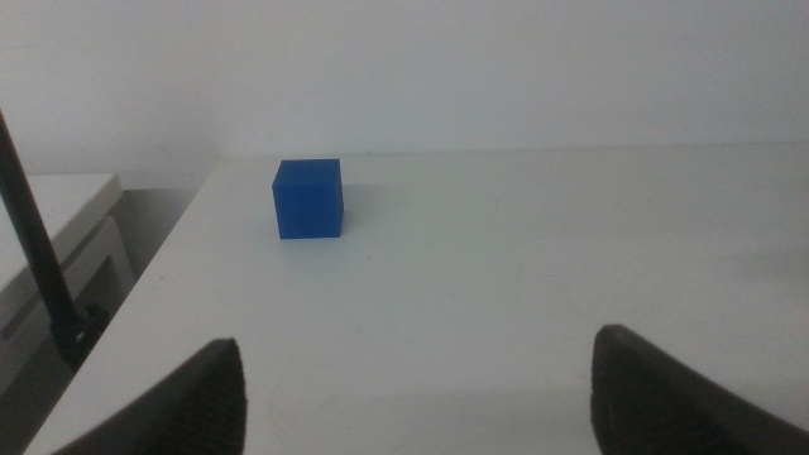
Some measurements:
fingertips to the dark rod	42 centimeters
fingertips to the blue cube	36 centimeters
